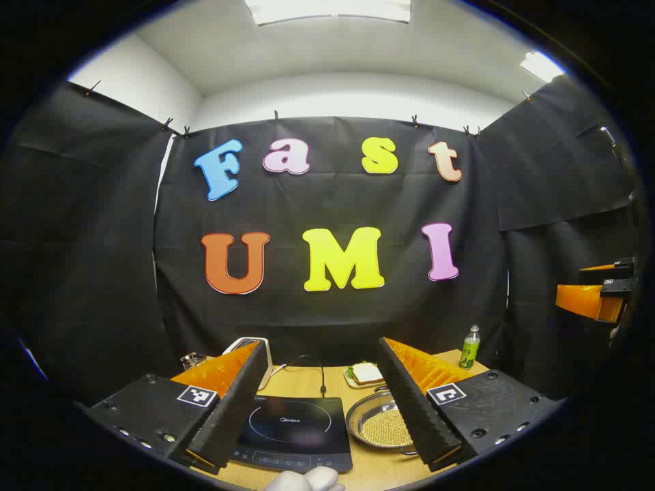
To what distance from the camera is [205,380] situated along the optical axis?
0.244 ft

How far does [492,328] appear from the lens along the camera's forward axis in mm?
767

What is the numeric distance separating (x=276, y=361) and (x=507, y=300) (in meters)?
1.12

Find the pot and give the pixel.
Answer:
(384,423)

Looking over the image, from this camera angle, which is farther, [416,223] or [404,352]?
[416,223]

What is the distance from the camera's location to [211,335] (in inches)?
29.68

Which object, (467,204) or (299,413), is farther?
(467,204)

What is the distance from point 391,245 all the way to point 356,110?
910 millimetres

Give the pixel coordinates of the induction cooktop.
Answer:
(294, 429)

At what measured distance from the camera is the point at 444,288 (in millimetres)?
851

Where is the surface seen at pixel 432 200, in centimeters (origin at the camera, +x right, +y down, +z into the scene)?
(48.8, -24.2, 91.5)

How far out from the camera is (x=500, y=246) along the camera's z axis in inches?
33.06

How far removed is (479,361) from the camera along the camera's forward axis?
0.77 metres

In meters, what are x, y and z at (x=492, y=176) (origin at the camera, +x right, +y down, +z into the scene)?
(0.898, -0.432, 0.878)

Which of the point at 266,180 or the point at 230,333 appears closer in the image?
the point at 230,333

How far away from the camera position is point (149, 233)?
2.282 ft

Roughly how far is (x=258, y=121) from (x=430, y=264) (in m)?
1.17

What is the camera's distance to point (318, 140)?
3.068 ft

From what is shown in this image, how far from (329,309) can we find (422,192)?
2.359 feet
